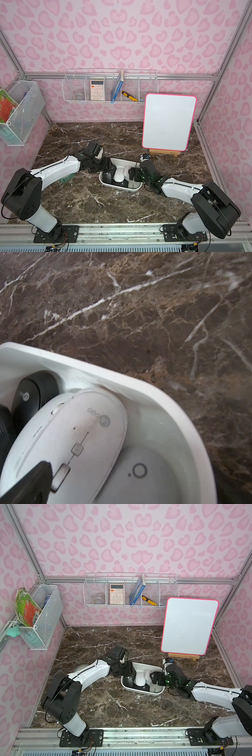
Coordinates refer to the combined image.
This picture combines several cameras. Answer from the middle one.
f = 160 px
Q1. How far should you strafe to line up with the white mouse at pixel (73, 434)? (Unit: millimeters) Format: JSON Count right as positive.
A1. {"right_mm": -36}

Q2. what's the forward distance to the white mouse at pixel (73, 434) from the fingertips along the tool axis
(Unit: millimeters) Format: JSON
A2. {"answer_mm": 24}

